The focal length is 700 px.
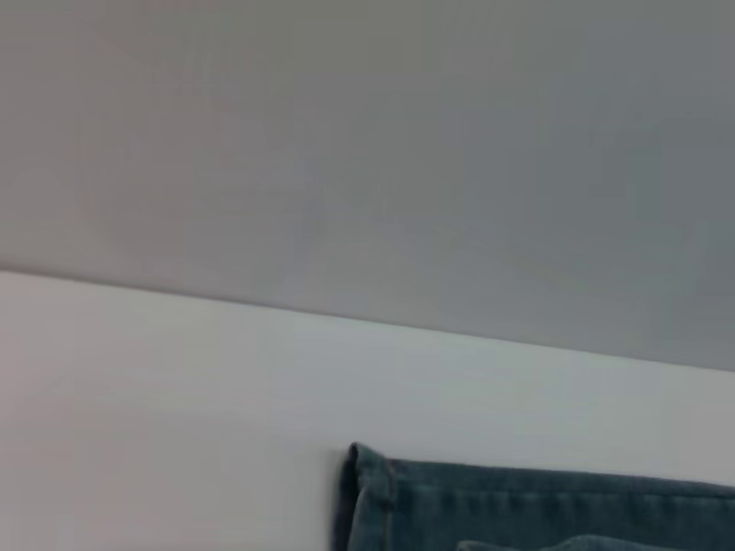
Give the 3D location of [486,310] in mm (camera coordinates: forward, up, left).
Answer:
(394, -18, -71)

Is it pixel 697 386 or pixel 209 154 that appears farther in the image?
pixel 697 386

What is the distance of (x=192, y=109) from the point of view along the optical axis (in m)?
0.291

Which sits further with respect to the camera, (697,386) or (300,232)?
(697,386)

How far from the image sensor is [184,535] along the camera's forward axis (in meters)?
0.280

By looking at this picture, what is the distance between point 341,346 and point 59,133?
17.2cm

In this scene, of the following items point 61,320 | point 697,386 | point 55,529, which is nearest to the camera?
point 55,529

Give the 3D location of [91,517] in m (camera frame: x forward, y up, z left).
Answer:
(0.275, -0.093, 0.105)

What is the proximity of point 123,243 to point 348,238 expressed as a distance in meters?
0.110

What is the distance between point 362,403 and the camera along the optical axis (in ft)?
1.160

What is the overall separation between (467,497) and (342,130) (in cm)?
18.1

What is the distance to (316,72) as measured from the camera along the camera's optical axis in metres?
0.280

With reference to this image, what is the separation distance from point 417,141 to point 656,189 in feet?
0.388

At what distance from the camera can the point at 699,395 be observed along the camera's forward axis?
43.0 cm

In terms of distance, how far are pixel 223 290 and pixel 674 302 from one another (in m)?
0.249

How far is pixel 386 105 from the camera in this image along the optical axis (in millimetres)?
292

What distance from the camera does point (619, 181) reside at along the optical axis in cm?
32.7

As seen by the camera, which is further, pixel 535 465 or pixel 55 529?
pixel 535 465

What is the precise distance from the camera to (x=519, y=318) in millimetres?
400

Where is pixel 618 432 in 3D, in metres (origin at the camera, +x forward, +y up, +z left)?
(0.388, -0.085, -0.142)

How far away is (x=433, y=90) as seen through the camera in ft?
0.945

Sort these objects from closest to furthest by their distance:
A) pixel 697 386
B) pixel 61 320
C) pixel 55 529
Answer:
pixel 55 529 < pixel 61 320 < pixel 697 386

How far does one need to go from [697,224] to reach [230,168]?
0.229 meters
